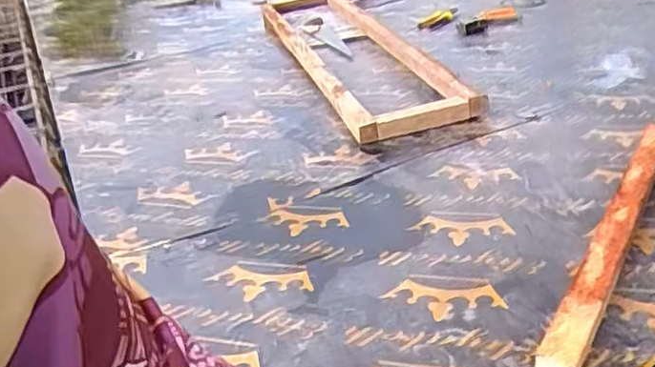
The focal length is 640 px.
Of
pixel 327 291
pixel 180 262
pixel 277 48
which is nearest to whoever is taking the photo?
pixel 327 291

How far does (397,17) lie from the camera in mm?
2309

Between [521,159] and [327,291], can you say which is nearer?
[327,291]

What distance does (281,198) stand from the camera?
118.1 cm

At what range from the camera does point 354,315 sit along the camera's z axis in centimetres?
86.4

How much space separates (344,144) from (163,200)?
0.371 metres

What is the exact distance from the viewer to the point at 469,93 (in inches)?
54.50

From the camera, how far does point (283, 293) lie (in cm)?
93.1

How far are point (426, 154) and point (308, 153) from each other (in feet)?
0.792

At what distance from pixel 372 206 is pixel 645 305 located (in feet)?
1.568

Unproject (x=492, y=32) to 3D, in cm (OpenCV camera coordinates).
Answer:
(48.4, -44.4, 182.4)

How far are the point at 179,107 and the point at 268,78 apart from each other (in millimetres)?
263

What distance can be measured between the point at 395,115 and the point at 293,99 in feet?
1.163

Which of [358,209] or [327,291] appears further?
[358,209]

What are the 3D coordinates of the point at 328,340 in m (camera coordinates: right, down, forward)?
(0.003, 0.201, 0.828)

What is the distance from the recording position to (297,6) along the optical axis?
96.66 inches

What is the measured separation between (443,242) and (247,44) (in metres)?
1.383

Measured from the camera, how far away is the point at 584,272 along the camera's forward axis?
0.792 meters

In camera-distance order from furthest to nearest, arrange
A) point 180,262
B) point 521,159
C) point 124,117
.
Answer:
point 124,117, point 521,159, point 180,262

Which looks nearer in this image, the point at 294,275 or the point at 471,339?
the point at 471,339

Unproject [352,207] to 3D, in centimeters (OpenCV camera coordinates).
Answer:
(4.5, 4.1, 111.5)

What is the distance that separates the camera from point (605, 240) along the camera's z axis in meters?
0.846

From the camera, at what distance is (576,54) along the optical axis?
159.4cm
